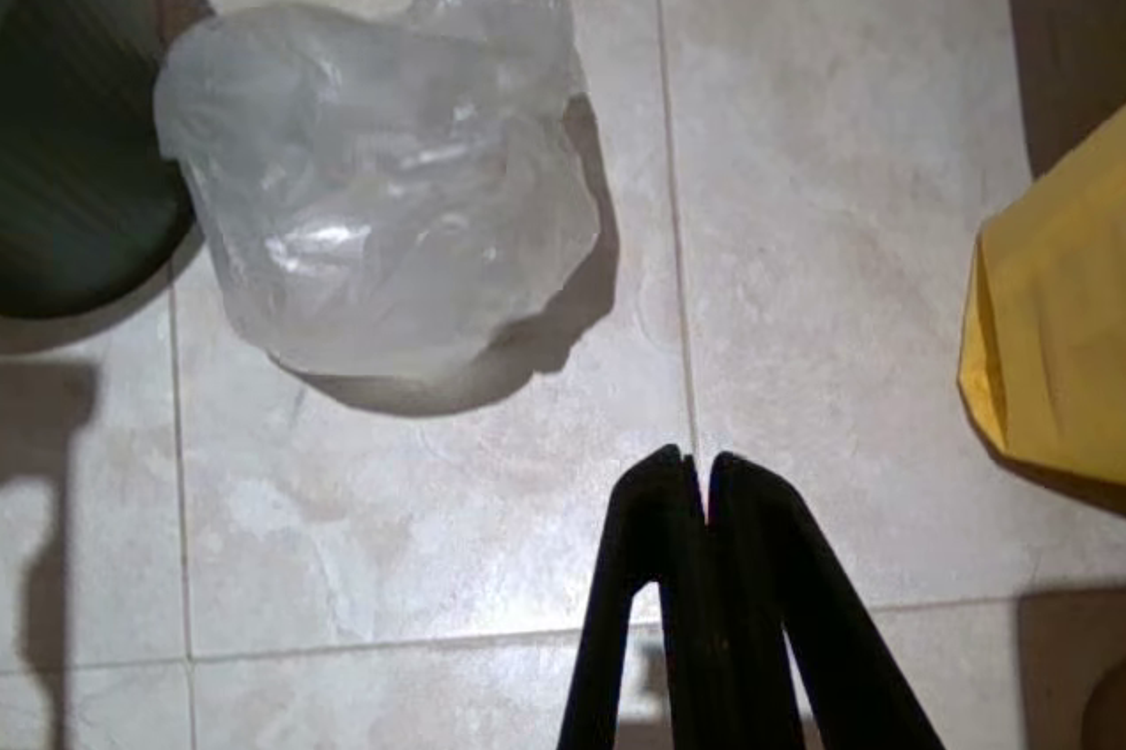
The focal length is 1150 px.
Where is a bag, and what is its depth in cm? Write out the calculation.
Pixel: (363, 135)
Endpoints: (201, 214), (580, 159)
Size in the image = sqrt((580 - 201)^2 + (214 - 159)^2) = 383 px
Physical size: about 17.3 cm
Distance = focal length * physical size / size in the image = 1150 * 17.3 / 383 = 51.9 cm
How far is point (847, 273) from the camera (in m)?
0.67
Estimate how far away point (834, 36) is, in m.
0.68
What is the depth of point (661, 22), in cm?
67.9
